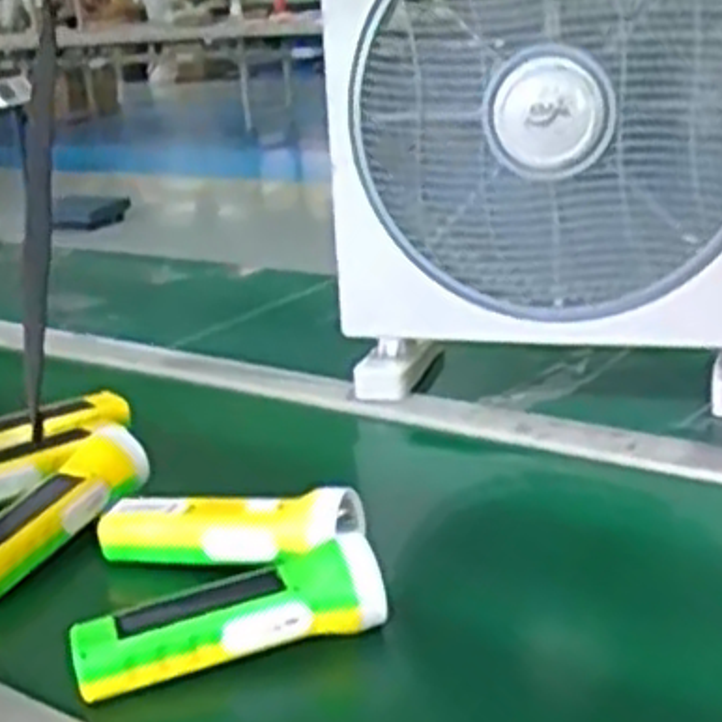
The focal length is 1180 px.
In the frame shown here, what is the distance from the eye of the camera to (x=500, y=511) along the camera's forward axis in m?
1.00

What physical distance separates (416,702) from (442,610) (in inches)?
3.70

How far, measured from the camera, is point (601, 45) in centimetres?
88.4

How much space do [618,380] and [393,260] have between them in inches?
8.69

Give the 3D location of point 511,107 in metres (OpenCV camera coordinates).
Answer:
(0.115, -0.194, 0.897)

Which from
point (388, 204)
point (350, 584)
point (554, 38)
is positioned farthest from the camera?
point (388, 204)

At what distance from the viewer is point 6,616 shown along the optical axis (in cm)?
75.0

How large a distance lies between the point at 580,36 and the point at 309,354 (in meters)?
0.47

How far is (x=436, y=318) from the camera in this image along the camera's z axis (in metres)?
1.08

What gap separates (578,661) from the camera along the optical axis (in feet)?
3.30

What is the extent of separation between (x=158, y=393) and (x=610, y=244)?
44.6 centimetres

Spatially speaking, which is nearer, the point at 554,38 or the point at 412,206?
the point at 554,38

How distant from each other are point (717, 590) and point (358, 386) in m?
0.33

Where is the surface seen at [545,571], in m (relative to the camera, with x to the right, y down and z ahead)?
(0.154, 0.176, 0.994)

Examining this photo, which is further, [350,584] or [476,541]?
[476,541]

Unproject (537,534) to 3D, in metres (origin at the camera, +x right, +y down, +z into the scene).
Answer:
(0.146, 0.143, 0.985)

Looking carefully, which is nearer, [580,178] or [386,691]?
[580,178]

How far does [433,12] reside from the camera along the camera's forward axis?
0.94 metres

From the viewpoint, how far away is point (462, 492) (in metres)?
1.01

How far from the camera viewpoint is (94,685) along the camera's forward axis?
628 millimetres

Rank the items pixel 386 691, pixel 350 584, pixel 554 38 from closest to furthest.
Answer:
pixel 350 584
pixel 554 38
pixel 386 691

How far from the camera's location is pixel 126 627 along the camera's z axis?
641 mm

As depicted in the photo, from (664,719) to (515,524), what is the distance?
0.647 feet
